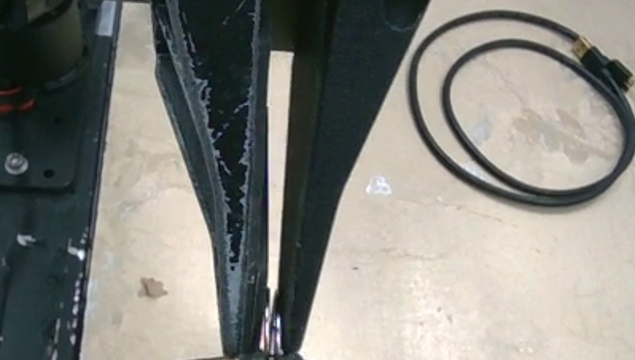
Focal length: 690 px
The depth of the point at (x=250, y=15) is 115 millimeters.
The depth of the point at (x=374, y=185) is 462 millimeters.
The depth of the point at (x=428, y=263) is 438 millimeters.
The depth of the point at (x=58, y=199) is 412 millimeters.
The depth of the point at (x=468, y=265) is 442 millimeters.
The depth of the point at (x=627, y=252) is 469 millimeters.
